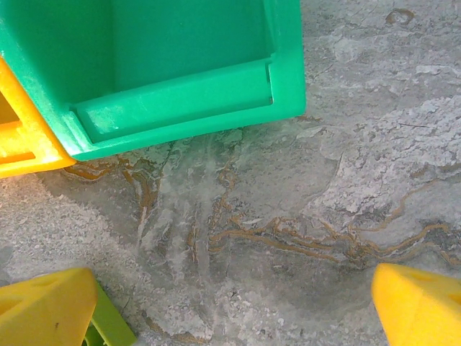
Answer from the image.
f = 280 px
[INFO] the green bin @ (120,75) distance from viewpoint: 18 centimetres
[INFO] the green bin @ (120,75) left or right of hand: left
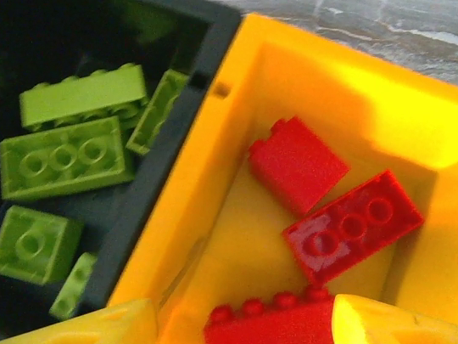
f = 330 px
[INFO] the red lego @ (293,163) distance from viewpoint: 16 centimetres
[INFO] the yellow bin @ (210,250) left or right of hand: left
